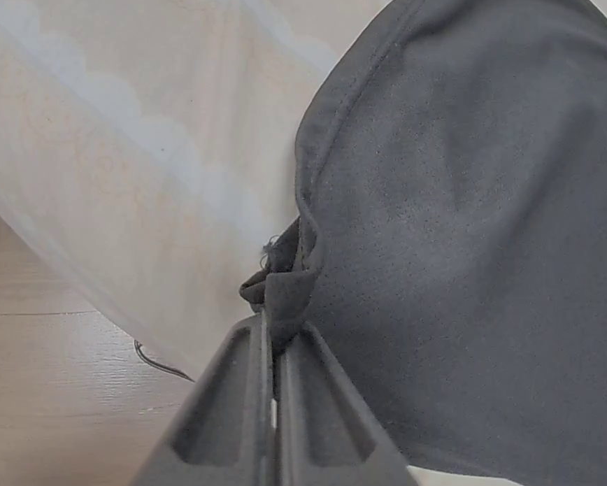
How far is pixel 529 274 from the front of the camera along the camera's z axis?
15.7 centimetres

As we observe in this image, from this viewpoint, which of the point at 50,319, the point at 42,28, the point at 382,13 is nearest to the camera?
the point at 42,28

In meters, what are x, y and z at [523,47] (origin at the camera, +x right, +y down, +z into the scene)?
(0.144, -0.114, 0.188)

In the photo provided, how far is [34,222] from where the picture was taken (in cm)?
12.5

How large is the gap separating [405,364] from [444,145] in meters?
0.091

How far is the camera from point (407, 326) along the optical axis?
5.27 inches

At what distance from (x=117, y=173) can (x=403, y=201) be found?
10.5cm

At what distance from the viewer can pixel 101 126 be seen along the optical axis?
0.110 metres

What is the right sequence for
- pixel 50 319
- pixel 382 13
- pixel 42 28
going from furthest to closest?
pixel 50 319
pixel 382 13
pixel 42 28

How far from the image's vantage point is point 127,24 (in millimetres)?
114

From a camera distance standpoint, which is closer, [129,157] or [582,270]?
[129,157]

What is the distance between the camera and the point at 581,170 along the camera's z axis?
18.5 centimetres

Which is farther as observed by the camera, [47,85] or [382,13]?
[382,13]

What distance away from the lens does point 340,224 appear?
13.0 cm

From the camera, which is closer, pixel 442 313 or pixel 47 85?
pixel 47 85

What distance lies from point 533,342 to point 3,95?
24.3 cm

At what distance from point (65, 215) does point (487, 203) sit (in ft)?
0.559

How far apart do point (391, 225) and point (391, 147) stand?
1.26 inches

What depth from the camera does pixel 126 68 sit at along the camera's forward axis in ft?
0.370

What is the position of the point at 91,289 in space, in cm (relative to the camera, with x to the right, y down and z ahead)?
(-8.6, 2.3, 13.9)

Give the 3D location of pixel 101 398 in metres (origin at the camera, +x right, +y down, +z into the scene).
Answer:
(-0.267, 0.228, 0.457)

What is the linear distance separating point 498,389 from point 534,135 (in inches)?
4.96

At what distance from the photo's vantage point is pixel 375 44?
0.507ft
